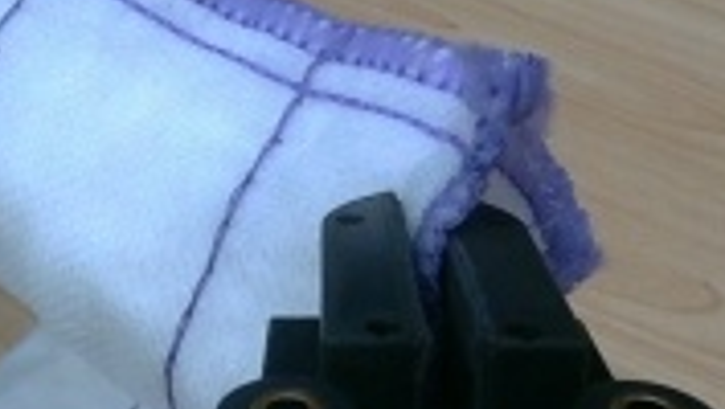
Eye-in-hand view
deeper of the surface at 129,329 and the surface at 653,292 = the surface at 653,292
the surface at 600,308 depth (from camera) = 22.4 cm
the surface at 71,38 distance from viewpoint = 11.9 cm
the surface at 133,157 z distance from camera = 11.0 cm
the surface at 358,71 distance from viewpoint = 10.2 cm
the surface at 497,22 depth (from camera) = 30.7 cm
real distance the surface at 600,308 to the surface at 497,22 = 12.2 cm
est. distance the surface at 129,329 to the surface at 71,38 = 4.1 cm
